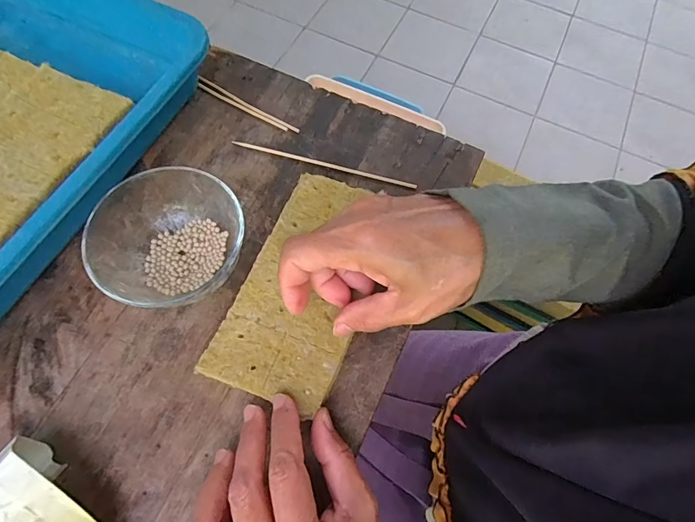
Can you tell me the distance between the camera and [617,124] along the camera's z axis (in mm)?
1287

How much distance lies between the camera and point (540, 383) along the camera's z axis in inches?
11.20

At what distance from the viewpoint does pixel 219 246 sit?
263 mm

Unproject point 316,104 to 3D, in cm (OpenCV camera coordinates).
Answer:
(-2.6, -13.2, 33.0)

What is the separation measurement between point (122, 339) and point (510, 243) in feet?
0.782

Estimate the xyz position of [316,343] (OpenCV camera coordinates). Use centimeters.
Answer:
(-1.8, 4.9, 23.3)

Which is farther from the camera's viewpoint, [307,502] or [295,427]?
[295,427]

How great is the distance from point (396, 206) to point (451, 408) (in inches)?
9.24

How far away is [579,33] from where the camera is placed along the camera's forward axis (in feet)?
4.767

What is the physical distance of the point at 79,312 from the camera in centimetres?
25.6

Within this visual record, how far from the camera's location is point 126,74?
33.4cm

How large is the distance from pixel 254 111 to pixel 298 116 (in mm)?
37

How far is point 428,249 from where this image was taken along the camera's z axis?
186 mm

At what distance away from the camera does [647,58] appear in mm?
1403

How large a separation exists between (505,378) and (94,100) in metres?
0.370

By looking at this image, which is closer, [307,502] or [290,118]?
[307,502]

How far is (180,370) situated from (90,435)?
5.9 cm

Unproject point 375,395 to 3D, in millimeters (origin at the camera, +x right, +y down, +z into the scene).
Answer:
(17, 83, 241)

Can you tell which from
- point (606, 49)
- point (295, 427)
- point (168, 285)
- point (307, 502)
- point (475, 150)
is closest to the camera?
point (307, 502)

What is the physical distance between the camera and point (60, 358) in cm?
24.4

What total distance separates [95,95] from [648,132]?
1558mm

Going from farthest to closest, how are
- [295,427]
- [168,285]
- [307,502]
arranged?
[168,285], [295,427], [307,502]
